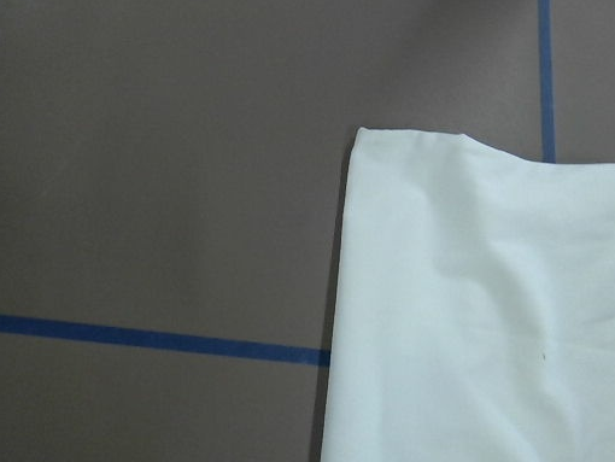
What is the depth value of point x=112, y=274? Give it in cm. 33.0 cm.
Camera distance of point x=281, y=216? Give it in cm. 35.8 cm.
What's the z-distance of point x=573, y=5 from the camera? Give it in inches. 17.8 in.
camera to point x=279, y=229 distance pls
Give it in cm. 35.5 cm.
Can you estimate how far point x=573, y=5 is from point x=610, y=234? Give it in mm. 191 mm.
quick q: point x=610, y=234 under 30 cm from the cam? No.
